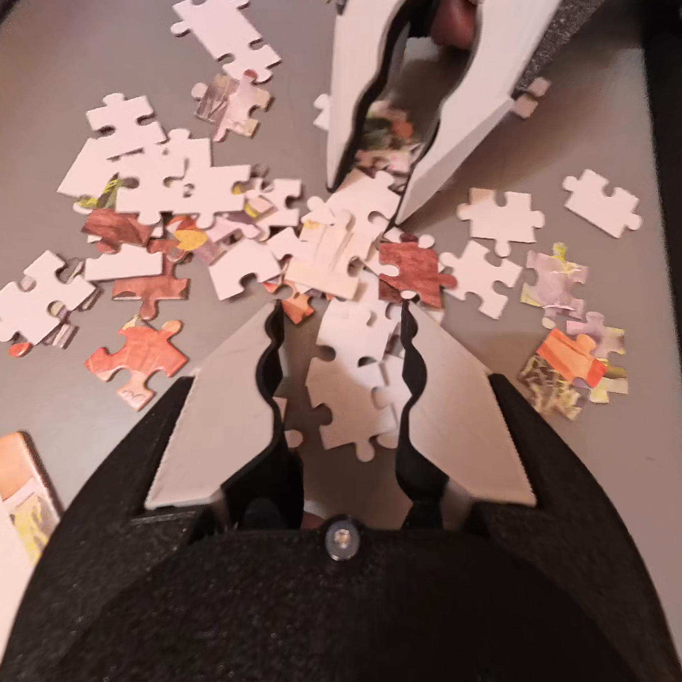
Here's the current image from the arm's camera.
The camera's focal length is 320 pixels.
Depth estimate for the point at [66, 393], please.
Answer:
14.5 cm
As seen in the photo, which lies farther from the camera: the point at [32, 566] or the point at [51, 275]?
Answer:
the point at [51, 275]
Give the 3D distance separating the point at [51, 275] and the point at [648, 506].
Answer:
29.9 cm
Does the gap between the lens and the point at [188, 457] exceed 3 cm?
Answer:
yep
